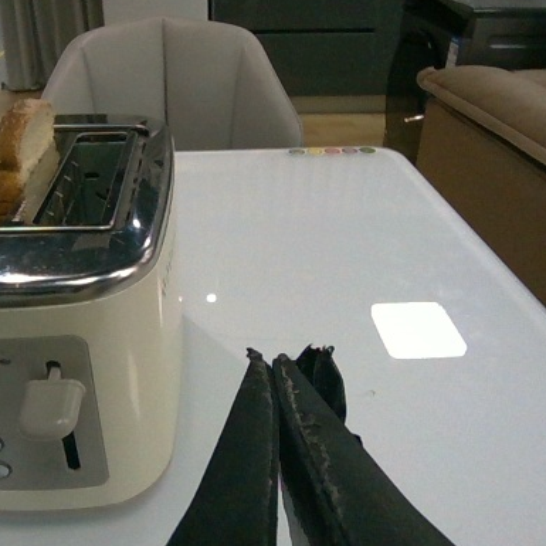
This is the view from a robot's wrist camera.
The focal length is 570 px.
how wide would u say the lever at (48, 416) is
Give it in m.
0.025 m
Now determine: the lever at (48, 416) or the bread, which is farther from the camera?
the bread
Using depth, how far is the toaster at (29, 336) from the lever at (48, 416) in m?
0.036 m
